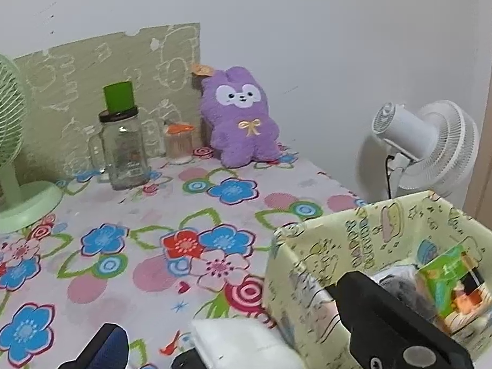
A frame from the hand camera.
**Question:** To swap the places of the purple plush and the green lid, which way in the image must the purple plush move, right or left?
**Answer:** Left

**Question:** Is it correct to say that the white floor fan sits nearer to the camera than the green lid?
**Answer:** No

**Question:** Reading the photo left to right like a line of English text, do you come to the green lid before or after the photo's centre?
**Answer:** Before

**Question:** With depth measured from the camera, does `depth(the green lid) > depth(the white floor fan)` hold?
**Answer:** No

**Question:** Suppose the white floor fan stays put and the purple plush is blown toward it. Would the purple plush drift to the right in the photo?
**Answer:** Yes

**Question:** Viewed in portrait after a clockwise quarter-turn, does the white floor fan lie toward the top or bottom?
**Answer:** Bottom

